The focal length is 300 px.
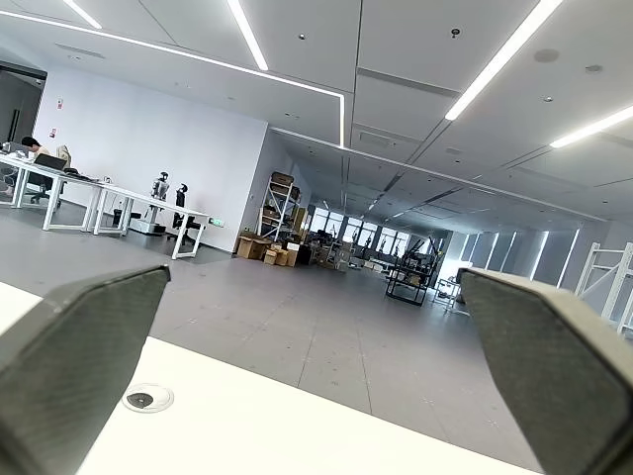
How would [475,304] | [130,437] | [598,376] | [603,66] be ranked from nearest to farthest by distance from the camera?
1. [598,376]
2. [475,304]
3. [130,437]
4. [603,66]

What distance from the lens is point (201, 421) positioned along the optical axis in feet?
1.15

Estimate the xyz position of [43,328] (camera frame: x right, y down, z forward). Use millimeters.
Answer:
(-45, 12, 49)

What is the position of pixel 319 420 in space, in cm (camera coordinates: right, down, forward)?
(0.6, 22.8, 41.4)

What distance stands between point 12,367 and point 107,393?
2.6 centimetres

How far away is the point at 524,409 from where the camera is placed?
6.4 cm

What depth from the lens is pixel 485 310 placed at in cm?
7.9

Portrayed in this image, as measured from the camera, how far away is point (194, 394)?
0.39 metres

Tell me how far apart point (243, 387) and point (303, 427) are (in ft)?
0.34

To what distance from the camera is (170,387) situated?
0.39 m

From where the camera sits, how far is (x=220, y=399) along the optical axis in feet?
1.30

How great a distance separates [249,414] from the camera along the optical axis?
1.266ft

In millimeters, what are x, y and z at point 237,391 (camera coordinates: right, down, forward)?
(-110, 192, 423)

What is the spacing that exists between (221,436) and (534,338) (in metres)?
0.37

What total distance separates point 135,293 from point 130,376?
0.02 meters

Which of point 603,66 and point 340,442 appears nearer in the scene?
point 340,442

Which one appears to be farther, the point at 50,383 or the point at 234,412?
the point at 234,412

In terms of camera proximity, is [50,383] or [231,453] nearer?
[50,383]

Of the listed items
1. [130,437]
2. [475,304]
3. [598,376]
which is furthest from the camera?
[130,437]

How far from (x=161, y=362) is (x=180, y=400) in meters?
0.09

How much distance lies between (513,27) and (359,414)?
8.229 feet

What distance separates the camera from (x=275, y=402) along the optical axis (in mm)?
422

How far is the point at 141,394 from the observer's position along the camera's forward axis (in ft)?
1.19
